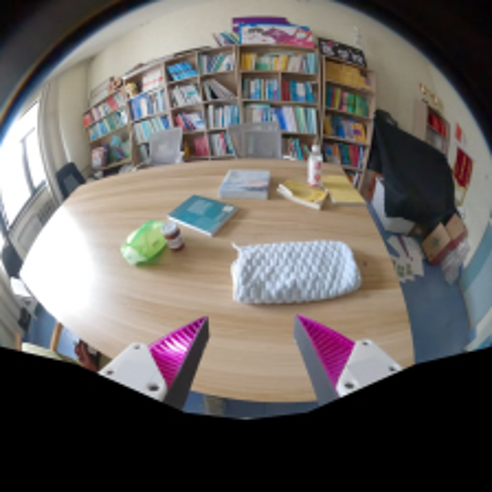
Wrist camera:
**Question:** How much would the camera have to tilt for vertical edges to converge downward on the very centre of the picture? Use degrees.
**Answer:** 44

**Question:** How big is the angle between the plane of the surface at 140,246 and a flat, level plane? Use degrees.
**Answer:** 52

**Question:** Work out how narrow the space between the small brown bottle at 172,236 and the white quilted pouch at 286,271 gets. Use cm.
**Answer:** 17.4

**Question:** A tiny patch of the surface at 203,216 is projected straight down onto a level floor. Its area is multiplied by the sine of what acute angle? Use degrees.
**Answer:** 88

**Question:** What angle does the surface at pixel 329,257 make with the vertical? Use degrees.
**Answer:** 87

